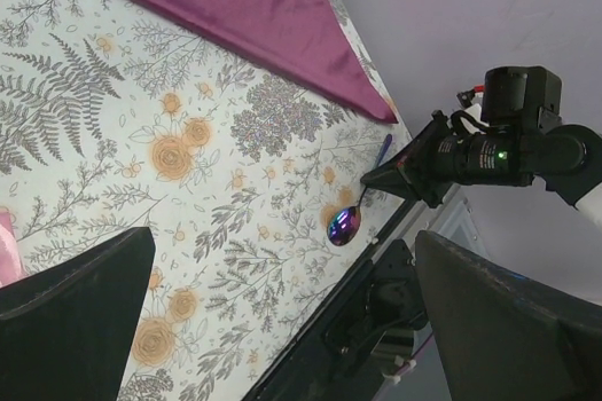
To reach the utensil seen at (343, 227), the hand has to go right.
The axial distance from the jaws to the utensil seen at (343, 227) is 9.5 inches.
